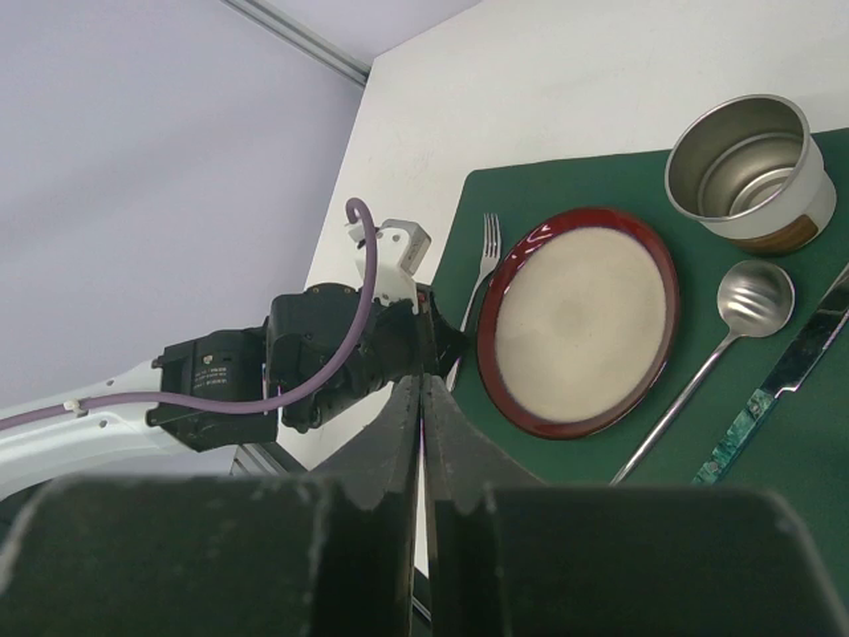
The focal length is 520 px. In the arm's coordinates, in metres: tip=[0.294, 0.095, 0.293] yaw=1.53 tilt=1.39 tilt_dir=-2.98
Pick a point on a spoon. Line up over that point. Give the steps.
Spoon: pixel (756, 297)
Spot straight below the gripper: (767, 473)
Error right in the image ≈ 0.026 m (measured in the arm's xy plane; from this camera angle, the point appears left of the landing spot)
Error up in the image ≈ 0.103 m
Image right, in the arm's axes = (cos(yaw), sin(yaw)) = (cos(1.53), sin(1.53)) = (0.041, 0.999)
Image up, in the arm's axes = (-sin(yaw), cos(yaw)) = (-0.999, 0.041)
Move = error right * image right + error up * image up = 0.026 * (0.041, 0.999) + 0.103 * (-0.999, 0.041) = (-0.102, 0.030) m
New position = tip + move = (0.294, 0.095) + (-0.102, 0.030) = (0.192, 0.125) m
Length of the move = sqrt((-0.102)^2 + 0.030^2) = 0.106 m
Lined up to begin with (within 0.02 m)? 0.106 >= 0.02, so no
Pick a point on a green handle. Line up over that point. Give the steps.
Green handle: pixel (750, 418)
Spot straight below the gripper: (767, 473)
Error right in the image ≈ 0.000 m
Error up in the image ≈ 0.033 m
Image right, in the arm's axes = (cos(yaw), sin(yaw)) = (cos(1.53), sin(1.53)) = (0.041, 0.999)
Image up, in the arm's axes = (-sin(yaw), cos(yaw)) = (-0.999, 0.041)
Move = error right * image right + error up * image up = 0.000 * (0.041, 0.999) + 0.033 * (-0.999, 0.041) = (-0.033, 0.001) m
New position = tip + move = (0.294, 0.095) + (-0.033, 0.001) = (0.261, 0.096) m
Length of the move = sqrt((-0.033)^2 + 0.001^2) = 0.033 m
Lined up to begin with (within 0.02 m)? 0.033 >= 0.02, so no
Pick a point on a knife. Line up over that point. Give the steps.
Knife: pixel (824, 325)
Spot straight below the gripper: (767, 473)
Error right in the image ≈ 0.052 m
Error up in the image ≈ 0.081 m
Image right, in the arm's axes = (cos(yaw), sin(yaw)) = (cos(1.53), sin(1.53)) = (0.041, 0.999)
Image up, in the arm's axes = (-sin(yaw), cos(yaw)) = (-0.999, 0.041)
Move = error right * image right + error up * image up = 0.052 * (0.041, 0.999) + 0.081 * (-0.999, 0.041) = (-0.079, 0.055) m
New position = tip + move = (0.294, 0.095) + (-0.079, 0.055) = (0.215, 0.150) m
Length of the move = sqrt((-0.079)^2 + 0.055^2) = 0.096 m
Lined up to begin with (within 0.02 m)? 0.096 >= 0.02, so no
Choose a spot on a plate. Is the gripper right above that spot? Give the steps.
Plate: pixel (581, 321)
Spot straight below the gripper: (767, 473)
Error right in the image ≈ -0.107 m
Error up in the image ≈ 0.136 m
Image right, in the arm's axes = (cos(yaw), sin(yaw)) = (cos(1.53), sin(1.53)) = (0.041, 0.999)
Image up, in the arm's axes = (-sin(yaw), cos(yaw)) = (-0.999, 0.041)
Move = error right * image right + error up * image up = -0.107 * (0.041, 0.999) + 0.136 * (-0.999, 0.041) = (-0.140, -0.101) m
New position = tip + move = (0.294, 0.095) + (-0.140, -0.101) = (0.154, -0.006) m
Length of the move = sqrt((-0.140)^2 + (-0.101)^2) = 0.173 m
Lined up (within 0.02 m)? 0.173 >= 0.02, so no
